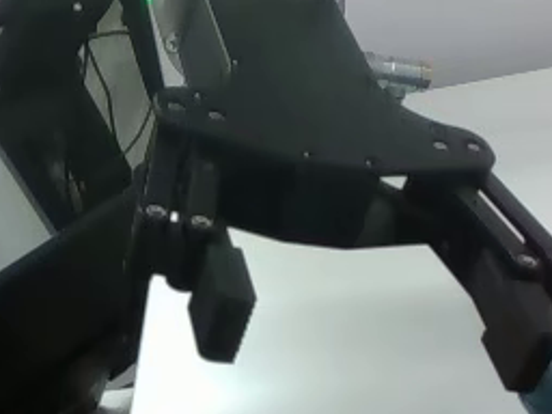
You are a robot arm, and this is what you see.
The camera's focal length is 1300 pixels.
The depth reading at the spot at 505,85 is 76.2 centimeters.
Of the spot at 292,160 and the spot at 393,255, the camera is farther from the spot at 393,255.
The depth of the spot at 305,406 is 46.6 centimeters.
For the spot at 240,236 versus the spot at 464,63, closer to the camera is the spot at 240,236.
